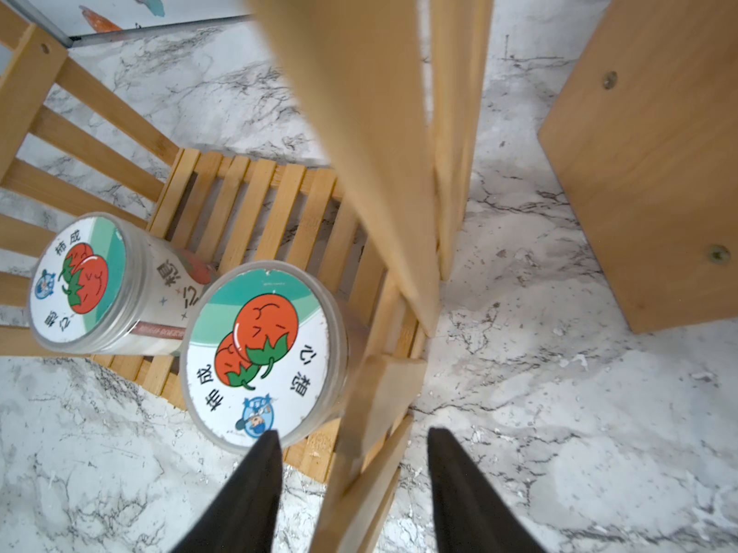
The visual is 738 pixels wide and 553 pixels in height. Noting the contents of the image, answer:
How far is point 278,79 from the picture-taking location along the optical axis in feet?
1.06

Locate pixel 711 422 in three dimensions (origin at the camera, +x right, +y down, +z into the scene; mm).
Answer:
(193, 77, 190)

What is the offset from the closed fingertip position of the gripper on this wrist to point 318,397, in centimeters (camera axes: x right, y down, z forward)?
(-1.7, 0.1, 4.4)

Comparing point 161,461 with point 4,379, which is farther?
point 4,379

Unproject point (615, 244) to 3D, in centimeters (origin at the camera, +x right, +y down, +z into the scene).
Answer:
(14.9, -1.8, 20.0)

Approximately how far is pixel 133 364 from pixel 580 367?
339 mm

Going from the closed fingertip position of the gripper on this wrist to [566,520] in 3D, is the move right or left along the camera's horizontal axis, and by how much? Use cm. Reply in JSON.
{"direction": "right", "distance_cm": 12.2}

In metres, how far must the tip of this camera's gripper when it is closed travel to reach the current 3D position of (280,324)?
0.07

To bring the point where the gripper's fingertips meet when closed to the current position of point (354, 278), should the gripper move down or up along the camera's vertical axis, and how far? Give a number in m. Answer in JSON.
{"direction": "up", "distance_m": 0.049}

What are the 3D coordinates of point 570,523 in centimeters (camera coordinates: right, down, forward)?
(11.7, 13.6, 19.2)

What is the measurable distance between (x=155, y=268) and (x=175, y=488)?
18.2 centimetres

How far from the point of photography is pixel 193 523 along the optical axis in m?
0.24

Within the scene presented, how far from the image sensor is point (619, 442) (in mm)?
196

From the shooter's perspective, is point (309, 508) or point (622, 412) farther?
point (309, 508)

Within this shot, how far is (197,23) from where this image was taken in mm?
390

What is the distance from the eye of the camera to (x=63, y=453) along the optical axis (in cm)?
27.6

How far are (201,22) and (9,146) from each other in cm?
31.1

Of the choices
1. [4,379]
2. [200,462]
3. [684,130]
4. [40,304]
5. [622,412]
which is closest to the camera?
[684,130]

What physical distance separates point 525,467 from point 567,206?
0.546 ft

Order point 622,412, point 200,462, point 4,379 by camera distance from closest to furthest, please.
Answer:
1. point 622,412
2. point 200,462
3. point 4,379

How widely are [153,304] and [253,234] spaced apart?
0.360ft

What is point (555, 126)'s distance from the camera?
0.22 metres

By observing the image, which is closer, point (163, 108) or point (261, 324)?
point (261, 324)

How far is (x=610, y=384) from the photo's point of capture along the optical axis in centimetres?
20.3

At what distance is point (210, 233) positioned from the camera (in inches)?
10.68

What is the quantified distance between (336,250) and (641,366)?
209mm

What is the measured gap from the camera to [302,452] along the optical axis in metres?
0.21
